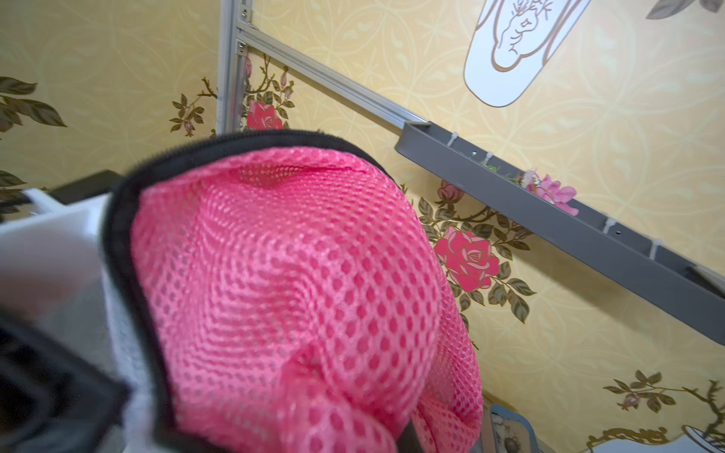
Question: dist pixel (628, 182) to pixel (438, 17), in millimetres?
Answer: around 366 mm

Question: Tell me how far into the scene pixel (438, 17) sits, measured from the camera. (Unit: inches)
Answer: around 16.1 in

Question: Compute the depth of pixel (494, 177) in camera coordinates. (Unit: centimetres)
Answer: around 28.8 cm

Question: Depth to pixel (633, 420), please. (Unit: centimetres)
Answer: around 44.2 cm

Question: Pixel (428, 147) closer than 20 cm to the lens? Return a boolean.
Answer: false

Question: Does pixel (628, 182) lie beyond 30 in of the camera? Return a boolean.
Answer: false

